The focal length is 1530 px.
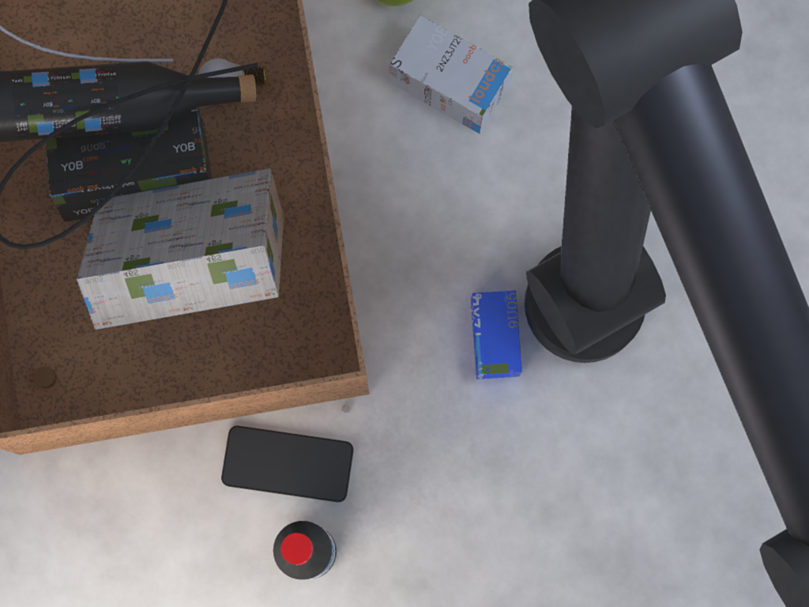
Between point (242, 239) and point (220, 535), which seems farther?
point (220, 535)

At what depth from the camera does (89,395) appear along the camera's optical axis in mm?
1735

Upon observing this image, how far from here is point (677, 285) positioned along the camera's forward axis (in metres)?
1.763

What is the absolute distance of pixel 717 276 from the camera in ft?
3.633

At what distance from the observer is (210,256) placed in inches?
61.64

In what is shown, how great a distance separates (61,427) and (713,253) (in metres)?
0.752

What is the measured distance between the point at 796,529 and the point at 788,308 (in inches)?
7.29

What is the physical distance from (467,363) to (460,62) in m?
0.342

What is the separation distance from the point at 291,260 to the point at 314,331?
0.286 feet

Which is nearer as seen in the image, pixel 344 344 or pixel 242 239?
pixel 242 239

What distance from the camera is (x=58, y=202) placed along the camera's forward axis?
1.704 m

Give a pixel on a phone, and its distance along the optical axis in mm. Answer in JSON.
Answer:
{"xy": [287, 464], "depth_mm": 1717}

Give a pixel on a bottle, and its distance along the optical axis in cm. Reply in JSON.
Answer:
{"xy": [304, 550], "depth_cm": 148.1}

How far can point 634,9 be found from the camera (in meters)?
1.038

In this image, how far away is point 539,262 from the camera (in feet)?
5.693

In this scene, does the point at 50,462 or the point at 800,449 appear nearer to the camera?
the point at 800,449

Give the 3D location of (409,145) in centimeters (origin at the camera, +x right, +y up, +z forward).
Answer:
(0.6, 18.5, 179.1)

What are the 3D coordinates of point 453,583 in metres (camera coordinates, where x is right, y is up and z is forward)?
(0.054, -0.312, 1.703)

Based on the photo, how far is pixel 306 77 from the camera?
180.1cm
